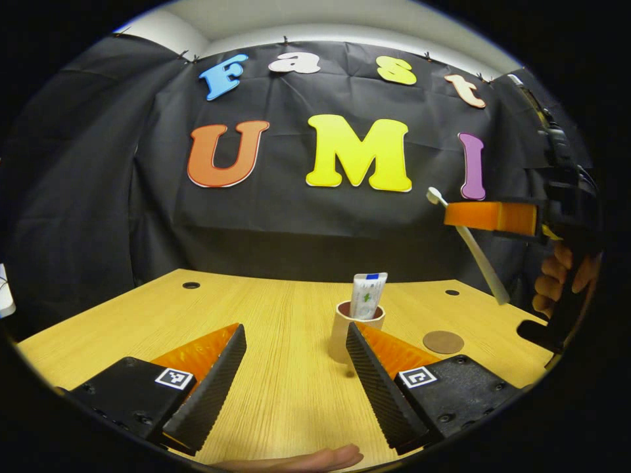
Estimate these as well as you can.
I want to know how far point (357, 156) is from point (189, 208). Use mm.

about 571 millimetres

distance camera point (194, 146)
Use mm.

about 589 millimetres

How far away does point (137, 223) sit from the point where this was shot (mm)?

about 557 millimetres

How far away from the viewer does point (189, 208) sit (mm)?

about 594 millimetres

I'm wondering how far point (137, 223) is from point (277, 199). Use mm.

about 537 millimetres

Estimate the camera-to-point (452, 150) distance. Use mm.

about 610 millimetres

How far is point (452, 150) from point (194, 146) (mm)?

about 944 millimetres

